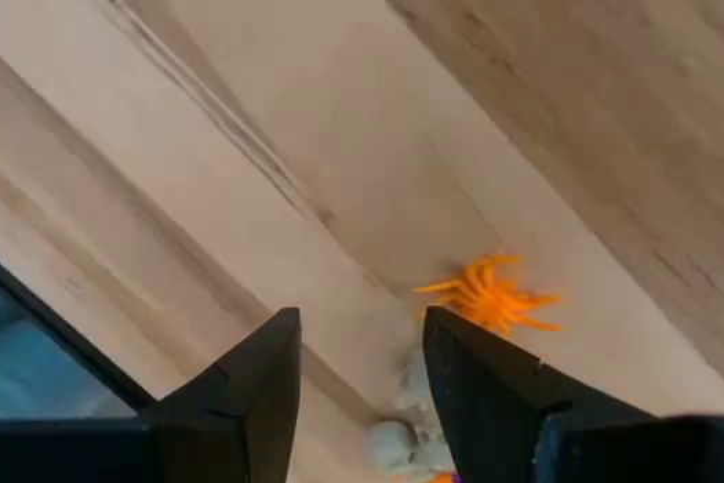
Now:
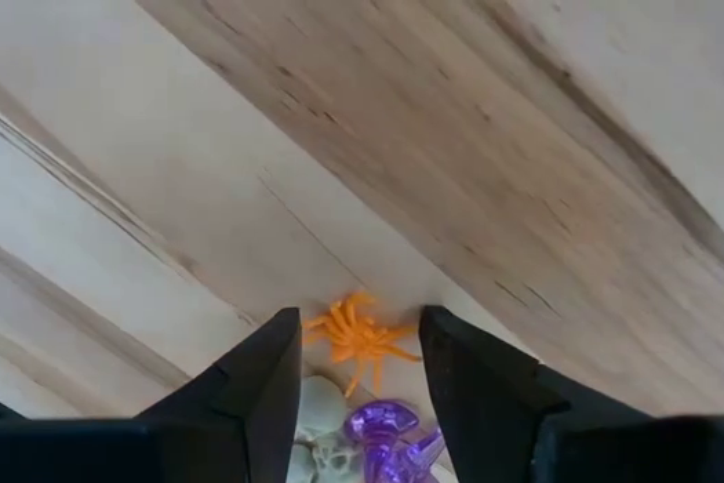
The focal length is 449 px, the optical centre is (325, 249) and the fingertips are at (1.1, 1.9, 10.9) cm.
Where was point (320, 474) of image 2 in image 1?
[422, 449]
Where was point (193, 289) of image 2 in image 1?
[324, 243]
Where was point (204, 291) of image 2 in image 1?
[334, 247]
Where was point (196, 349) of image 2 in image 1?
[316, 306]
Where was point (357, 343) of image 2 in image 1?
[491, 308]
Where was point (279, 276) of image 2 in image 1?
[420, 235]
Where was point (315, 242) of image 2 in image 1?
[467, 200]
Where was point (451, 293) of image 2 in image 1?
[603, 263]
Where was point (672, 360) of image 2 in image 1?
out of view
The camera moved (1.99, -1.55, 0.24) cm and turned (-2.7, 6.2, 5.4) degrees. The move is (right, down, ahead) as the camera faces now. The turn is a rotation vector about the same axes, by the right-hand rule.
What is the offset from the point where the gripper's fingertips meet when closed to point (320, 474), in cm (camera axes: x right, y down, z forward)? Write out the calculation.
In image 1: (422, 449)
Lens distortion: small
Corrected for the turn = (422, 449) rotated by (2.7, -6.2, -5.4) degrees = (387, 413)
Parallax in x = 387 - 320 = 67 px
Pixels from centre = 387 - 325 = 62 px
Depth = (focal length * move right - pixels from centre * move ahead) / parallax = (449 * 1.99 - 62 * 0.24) / 67 = (893.51 - 14.88) / 67 = 878.63 / 67 = 13.1 cm
Right of the camera = (x - centre x) * depth / focal length = (320 - 325) * 13.1 / 449 = -0.1 cm
Down from the camera = (y - centre y) * depth / focal length = (474 - 249) * 13.1 / 449 = 6.6 cm
Offset = (right, down, depth) - fingertips = (-0.1, 6.6, 13.1) - (1.1, 1.9, 10.9) = (-1.2, 4.7, 2.2) cm
Between the fingers? no
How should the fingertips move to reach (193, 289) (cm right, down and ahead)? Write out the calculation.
In image 1: (324, 243)
Lens distortion: small
Corrected for the turn = (324, 243) rotated by (2.7, -6.2, -5.4) degrees = (274, 224)
Parallax in x = 274 - 193 = 81 px
Pixels from centre = 274 - 325 = -51 px
Depth = (focal length * move right - pixels from centre * move ahead) / parallax = (449 * 1.99 - (-51) * 0.24) / 81 = (893.51 - (-12.24)) / 81 = 905.75 / 81 = 11.2 cm
Right of the camera = (x - centre x) * depth / focal length = (193 - 325) * 11.2 / 449 = -3.3 cm
Down from the camera = (y - centre y) * depth / focal length = (289 - 249) * 11.2 / 449 = 1.0 cm
Offset = (right, down, depth) - fingertips = (-3.3, 1.0, 11.2) - (1.1, 1.9, 10.9) = (-4.4, -0.9, 0.3) cm
Between the fingers? maybe
